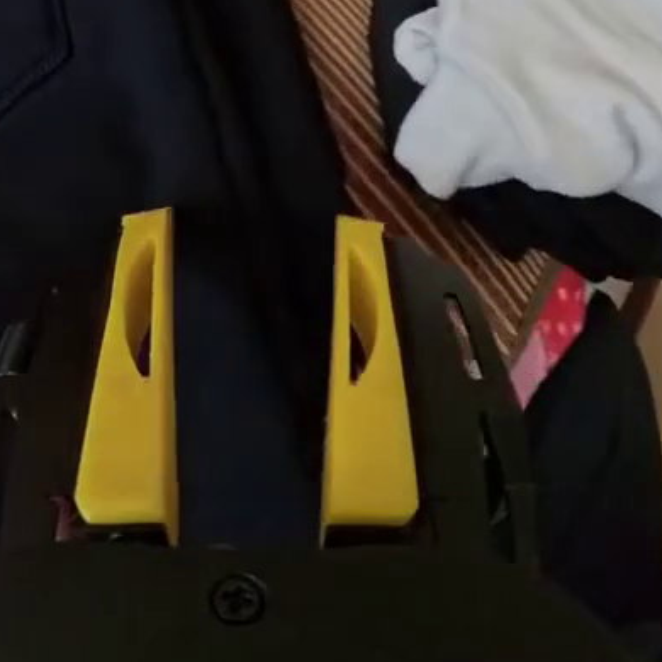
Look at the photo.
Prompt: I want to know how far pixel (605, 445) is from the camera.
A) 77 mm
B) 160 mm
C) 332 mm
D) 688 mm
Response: C

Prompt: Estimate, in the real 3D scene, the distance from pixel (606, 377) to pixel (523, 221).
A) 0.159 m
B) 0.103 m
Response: A

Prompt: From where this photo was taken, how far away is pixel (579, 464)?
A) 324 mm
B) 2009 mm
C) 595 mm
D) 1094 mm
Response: A

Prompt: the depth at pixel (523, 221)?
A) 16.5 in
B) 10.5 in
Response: B

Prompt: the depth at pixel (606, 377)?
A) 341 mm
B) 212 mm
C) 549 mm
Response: A

